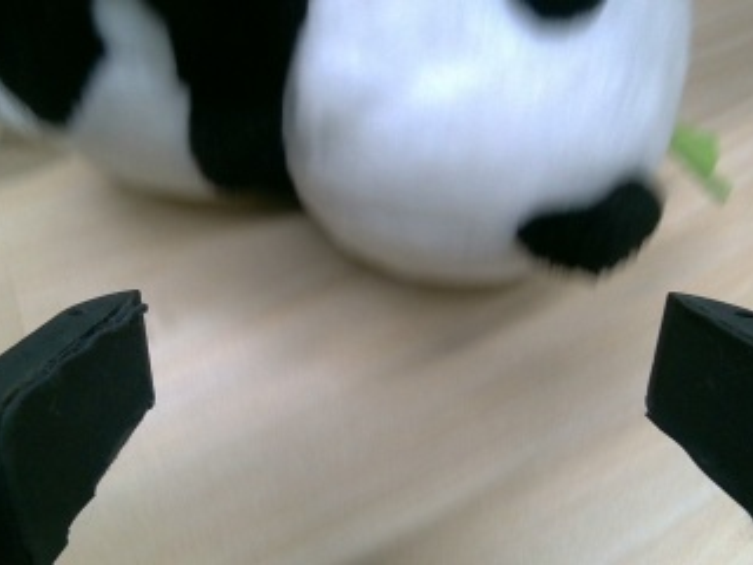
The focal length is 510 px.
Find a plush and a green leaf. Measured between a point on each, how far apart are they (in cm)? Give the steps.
Plush: pixel (457, 123), depth: about 11.6 cm
Green leaf: pixel (695, 142), depth: about 17.0 cm
Offset across the image: about 9.3 cm
Depth offset = 17.0 - 11.6 = 5.4 cm
Straight-line distance = sqrt(offset across the image^2 + depth offset^2) = sqrt(9.3^2 + 5.4^2) = 10.8 cm
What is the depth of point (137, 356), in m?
0.081
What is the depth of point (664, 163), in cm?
21.9
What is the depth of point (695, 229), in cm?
20.1
